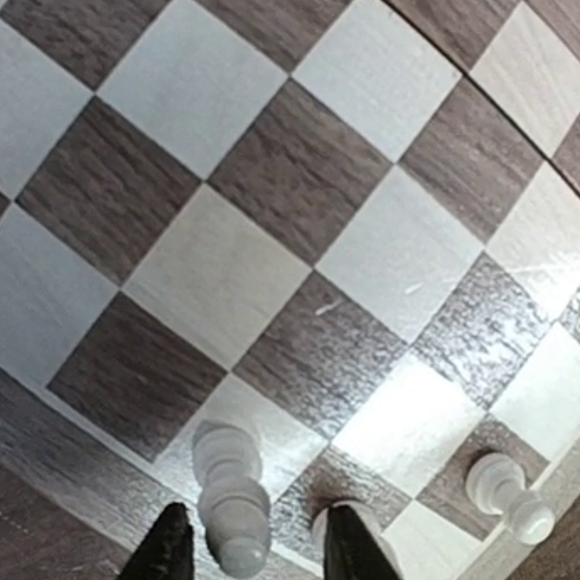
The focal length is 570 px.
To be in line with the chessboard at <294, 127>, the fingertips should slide 0.3in right.
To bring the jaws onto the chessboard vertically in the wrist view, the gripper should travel 2.3in up.
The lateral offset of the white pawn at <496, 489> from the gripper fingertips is 2.4in right.
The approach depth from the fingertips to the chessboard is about 2.3in.
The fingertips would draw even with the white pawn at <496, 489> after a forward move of 1.0in.
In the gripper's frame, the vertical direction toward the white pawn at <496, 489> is down.
